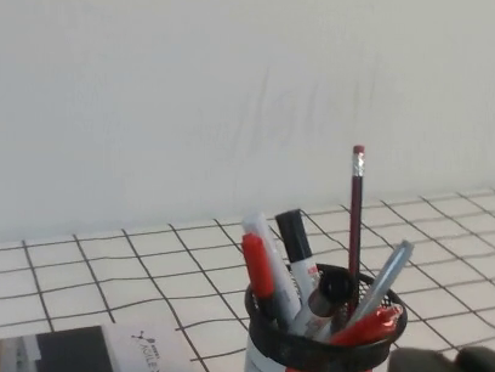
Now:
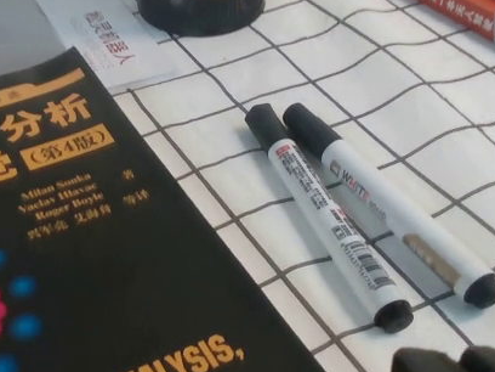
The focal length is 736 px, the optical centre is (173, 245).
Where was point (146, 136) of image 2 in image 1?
out of view
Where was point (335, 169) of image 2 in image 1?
out of view
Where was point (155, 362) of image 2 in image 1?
out of view
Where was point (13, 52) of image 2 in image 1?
out of view
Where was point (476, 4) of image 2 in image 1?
out of view
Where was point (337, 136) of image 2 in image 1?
out of view
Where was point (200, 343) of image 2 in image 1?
out of view
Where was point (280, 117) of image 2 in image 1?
out of view
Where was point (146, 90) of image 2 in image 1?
out of view
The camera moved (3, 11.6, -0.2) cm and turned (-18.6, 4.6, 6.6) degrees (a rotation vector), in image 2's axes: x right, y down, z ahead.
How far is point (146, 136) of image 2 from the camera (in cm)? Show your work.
In image 1: out of view, so can't triangulate
Depth ≈ 39.3 cm
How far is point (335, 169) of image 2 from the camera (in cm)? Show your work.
In image 1: out of view, so can't triangulate
Depth ≈ 35.7 cm
